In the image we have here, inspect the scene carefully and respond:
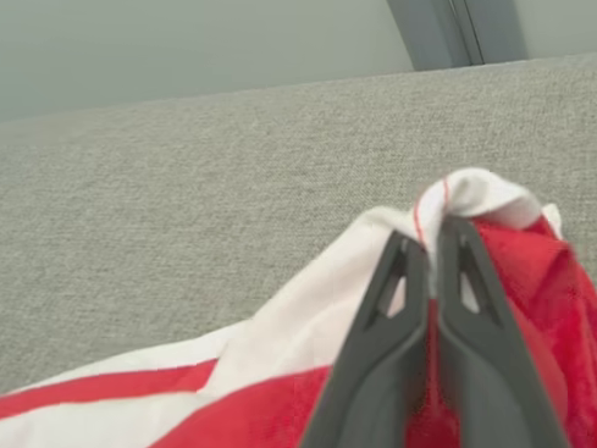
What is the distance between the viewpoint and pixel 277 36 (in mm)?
596

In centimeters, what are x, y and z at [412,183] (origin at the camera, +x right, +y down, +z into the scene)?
(3.4, -1.2, 18.0)

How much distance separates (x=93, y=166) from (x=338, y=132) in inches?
4.36

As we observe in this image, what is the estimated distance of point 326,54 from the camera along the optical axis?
0.60 meters

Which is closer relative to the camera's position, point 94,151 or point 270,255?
point 270,255

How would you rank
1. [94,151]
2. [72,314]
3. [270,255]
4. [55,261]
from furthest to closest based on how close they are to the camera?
1. [94,151]
2. [55,261]
3. [72,314]
4. [270,255]

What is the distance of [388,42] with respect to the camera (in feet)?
1.83

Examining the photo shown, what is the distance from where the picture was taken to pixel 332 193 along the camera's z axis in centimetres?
19.1

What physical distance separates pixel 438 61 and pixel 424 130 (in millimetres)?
379

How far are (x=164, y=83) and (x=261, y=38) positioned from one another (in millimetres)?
159

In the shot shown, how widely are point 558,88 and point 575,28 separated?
36.6 centimetres

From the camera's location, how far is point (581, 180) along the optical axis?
153mm

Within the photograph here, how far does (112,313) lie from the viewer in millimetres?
197

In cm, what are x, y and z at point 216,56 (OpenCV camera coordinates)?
(-8.5, -17.8, 65.3)

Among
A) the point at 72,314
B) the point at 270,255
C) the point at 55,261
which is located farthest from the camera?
the point at 55,261

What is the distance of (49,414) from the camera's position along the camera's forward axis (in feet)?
0.47

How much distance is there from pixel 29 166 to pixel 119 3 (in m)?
0.40

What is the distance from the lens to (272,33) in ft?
1.96

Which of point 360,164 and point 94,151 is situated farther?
point 94,151

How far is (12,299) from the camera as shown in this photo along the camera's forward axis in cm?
22.3

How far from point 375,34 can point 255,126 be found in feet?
1.17

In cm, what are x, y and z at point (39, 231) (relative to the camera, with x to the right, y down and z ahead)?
(-9.6, 0.2, 24.5)
